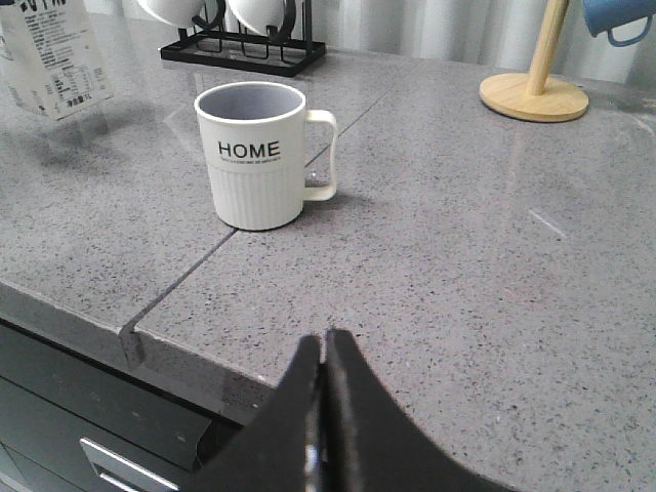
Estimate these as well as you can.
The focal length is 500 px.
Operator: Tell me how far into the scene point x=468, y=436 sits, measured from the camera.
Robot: roughly 261 mm
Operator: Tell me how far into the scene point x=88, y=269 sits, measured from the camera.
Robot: roughly 370 mm
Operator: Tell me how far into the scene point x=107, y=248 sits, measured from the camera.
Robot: roughly 389 mm
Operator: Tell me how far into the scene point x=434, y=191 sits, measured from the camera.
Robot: roughly 455 mm
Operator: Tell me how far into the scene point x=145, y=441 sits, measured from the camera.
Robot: roughly 463 mm
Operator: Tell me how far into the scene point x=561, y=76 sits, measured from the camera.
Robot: roughly 708 mm
